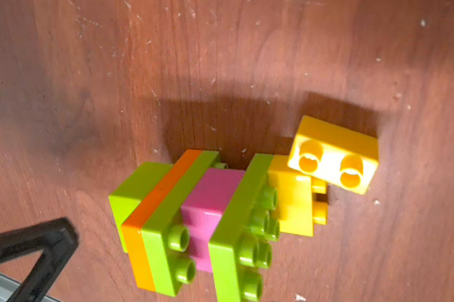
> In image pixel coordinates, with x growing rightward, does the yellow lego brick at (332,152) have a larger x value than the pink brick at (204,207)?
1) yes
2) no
1
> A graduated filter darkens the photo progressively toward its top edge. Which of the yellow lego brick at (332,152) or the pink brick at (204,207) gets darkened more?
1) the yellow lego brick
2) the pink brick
1
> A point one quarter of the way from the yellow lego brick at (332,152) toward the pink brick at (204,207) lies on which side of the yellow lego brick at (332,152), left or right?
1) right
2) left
2
